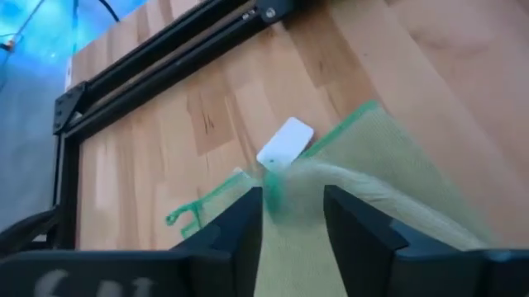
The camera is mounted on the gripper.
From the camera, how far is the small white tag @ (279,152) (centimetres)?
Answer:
Roughly 22.8cm.
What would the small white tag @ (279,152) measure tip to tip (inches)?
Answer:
I'd say 1.9in.
